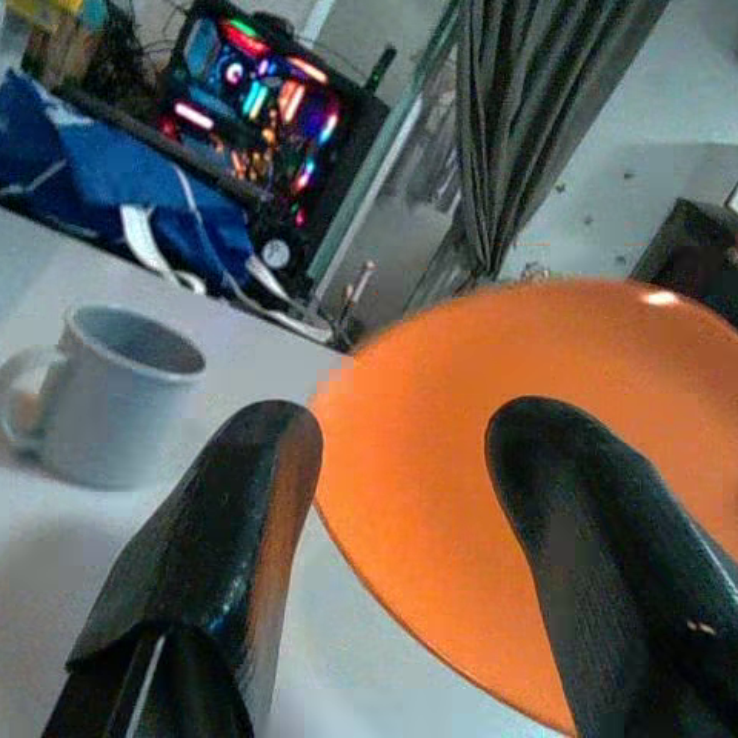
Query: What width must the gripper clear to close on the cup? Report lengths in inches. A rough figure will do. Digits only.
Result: 4
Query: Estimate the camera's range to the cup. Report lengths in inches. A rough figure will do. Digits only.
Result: 13
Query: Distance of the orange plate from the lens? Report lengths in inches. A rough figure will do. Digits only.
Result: 12
